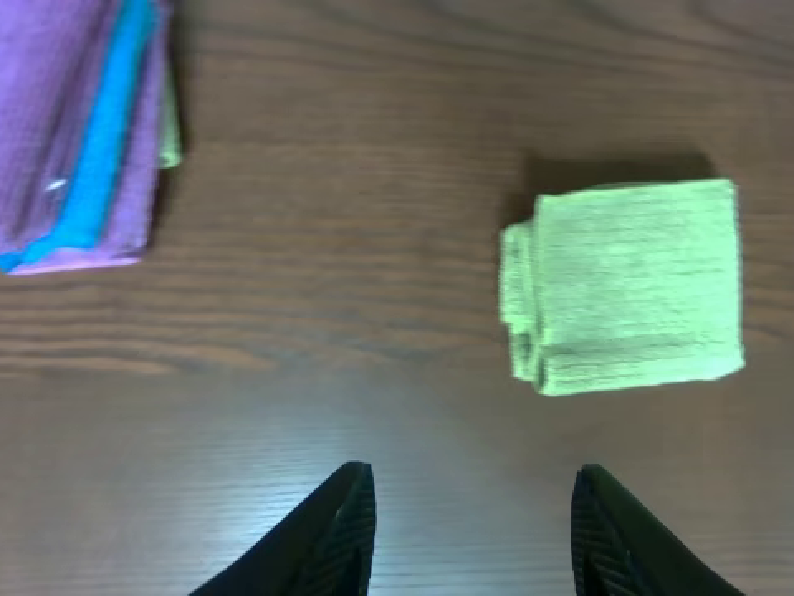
Judging by the image, which way, down or up, should the purple cloth at pixel <19, 47> go to reach the blue cloth at pixel <76, 230>? Down.
Which lateral side of the fingertips, as seen in the photo, is the purple cloth at pixel <19, 47> on? Left.
Would the gripper's fingertips be past the purple cloth at pixel <19, 47> after a 5 inches push forward? No.
What direction should the gripper shift laterally to get closer to the blue cloth at pixel <76, 230>? Left.
